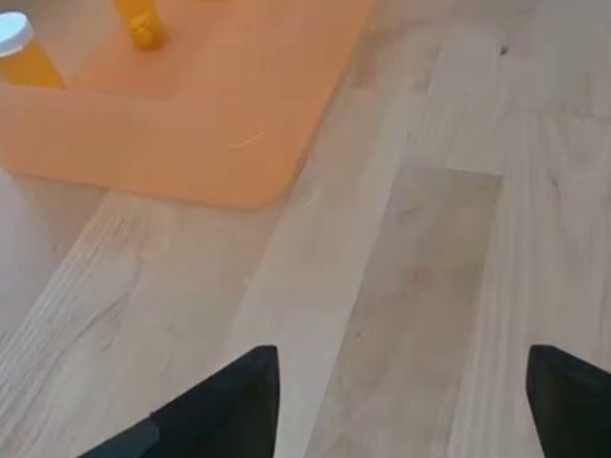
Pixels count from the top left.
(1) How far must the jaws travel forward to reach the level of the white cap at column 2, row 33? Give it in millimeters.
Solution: 178 millimeters
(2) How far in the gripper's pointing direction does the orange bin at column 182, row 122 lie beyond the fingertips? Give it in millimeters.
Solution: 120 millimeters
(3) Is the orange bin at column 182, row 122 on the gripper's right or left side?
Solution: left
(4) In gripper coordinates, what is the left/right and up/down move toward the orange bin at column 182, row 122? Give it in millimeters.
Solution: left by 76 millimeters / up by 38 millimeters
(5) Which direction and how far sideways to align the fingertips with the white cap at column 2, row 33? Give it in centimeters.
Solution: left by 17.3 centimeters
